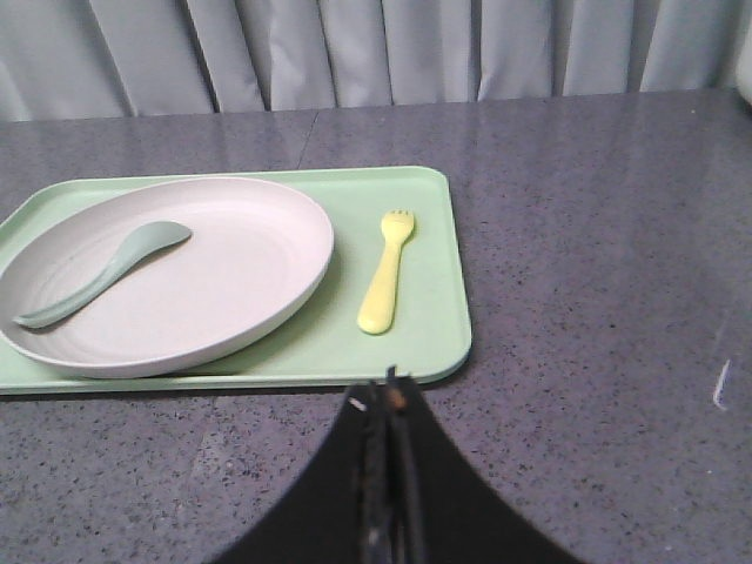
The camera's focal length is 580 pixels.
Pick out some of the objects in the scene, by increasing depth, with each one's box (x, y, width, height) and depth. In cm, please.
- green tray: [0, 167, 471, 228]; 36.0 cm
- yellow plastic spoon: [357, 210, 58, 125]; 37.0 cm
- gray-green plastic spoon: [13, 221, 179, 108]; 44.6 cm
- white oval plate: [0, 177, 334, 201]; 45.4 cm

